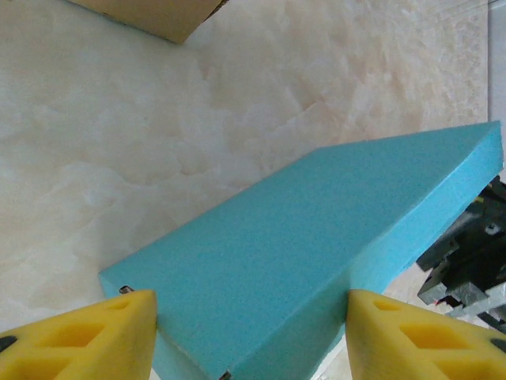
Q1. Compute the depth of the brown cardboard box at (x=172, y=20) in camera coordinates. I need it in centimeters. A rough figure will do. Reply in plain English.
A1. Looks like 17cm.

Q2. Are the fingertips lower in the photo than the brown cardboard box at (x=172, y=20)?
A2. Yes.

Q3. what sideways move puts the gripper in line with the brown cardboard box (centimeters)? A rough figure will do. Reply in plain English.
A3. About 4cm to the left.

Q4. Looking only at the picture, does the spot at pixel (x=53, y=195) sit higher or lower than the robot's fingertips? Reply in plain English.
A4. In the picture, the spot at pixel (x=53, y=195) appears higher than the robot's fingertips.

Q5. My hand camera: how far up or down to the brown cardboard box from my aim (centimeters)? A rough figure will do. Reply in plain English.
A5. Approximately 8cm up.

